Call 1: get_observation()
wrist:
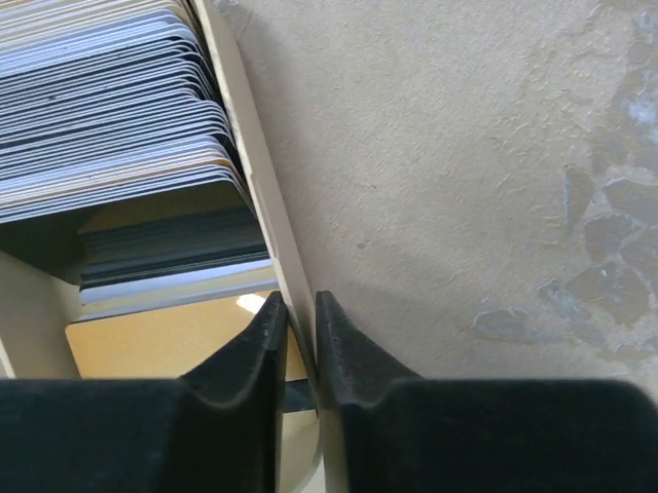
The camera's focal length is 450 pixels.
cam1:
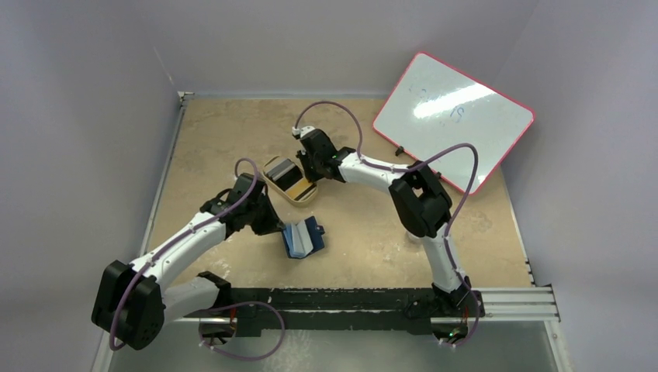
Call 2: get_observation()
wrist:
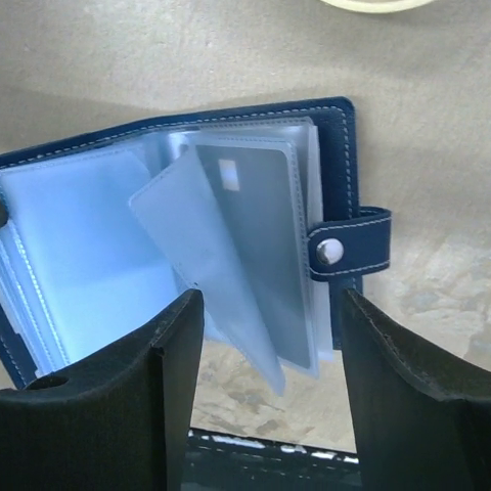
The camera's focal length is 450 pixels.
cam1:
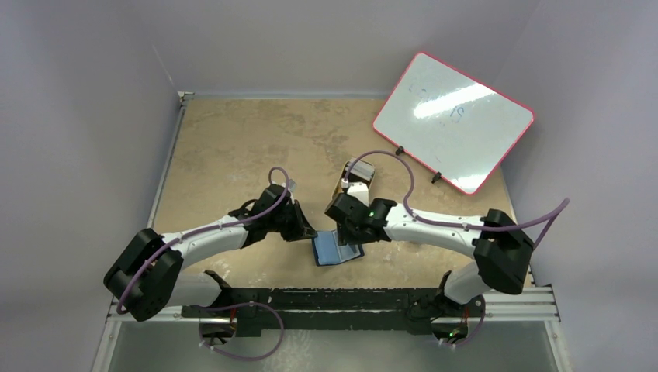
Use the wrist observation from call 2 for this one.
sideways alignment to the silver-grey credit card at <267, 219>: Left by 0.1 centimetres.
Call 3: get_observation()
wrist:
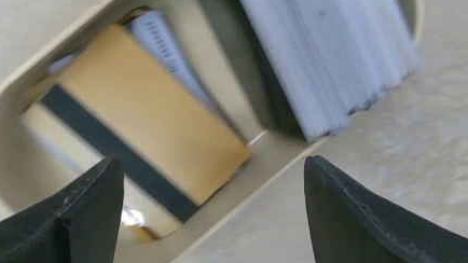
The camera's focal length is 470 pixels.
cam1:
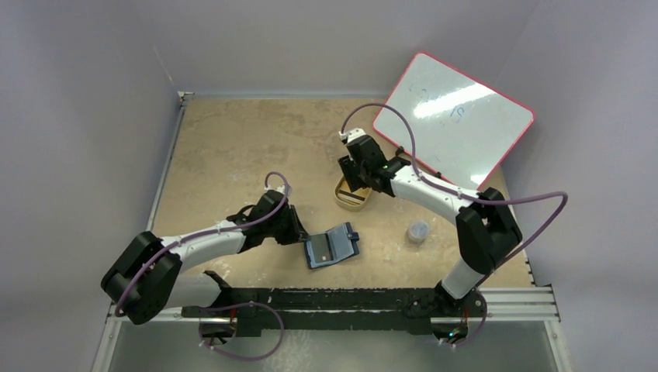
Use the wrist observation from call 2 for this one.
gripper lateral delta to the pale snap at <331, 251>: Right by 2.1 centimetres.
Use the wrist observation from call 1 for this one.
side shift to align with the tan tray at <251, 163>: Left by 1.4 centimetres.
